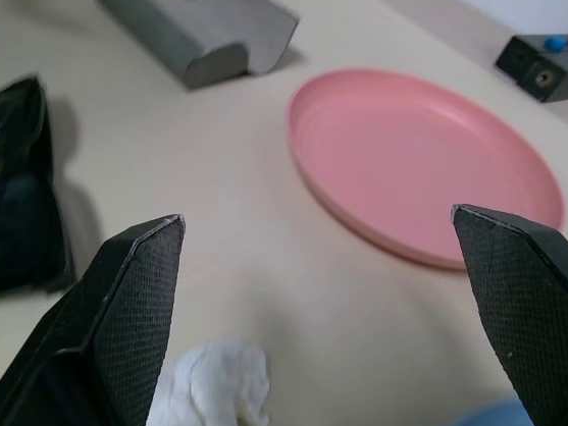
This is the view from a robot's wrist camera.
From this vantage point, how far off is point (30, 119)? In inches, please.
Answer: 8.2 inches
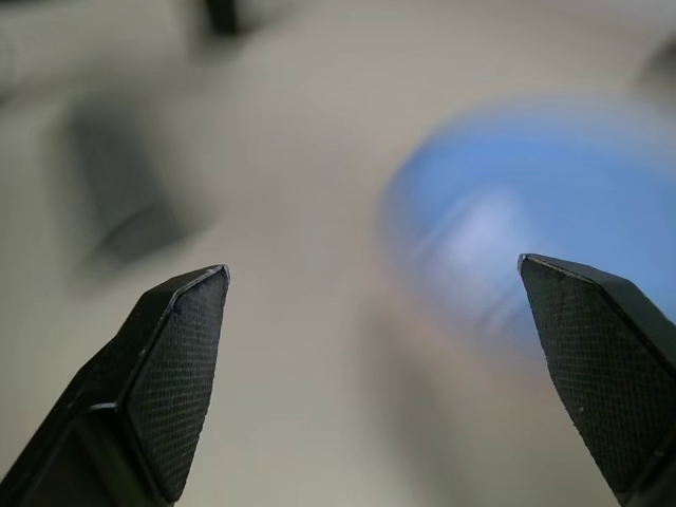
From this vantage point, how far off is point (187, 280)? In inches, please.
Answer: 3.3 inches
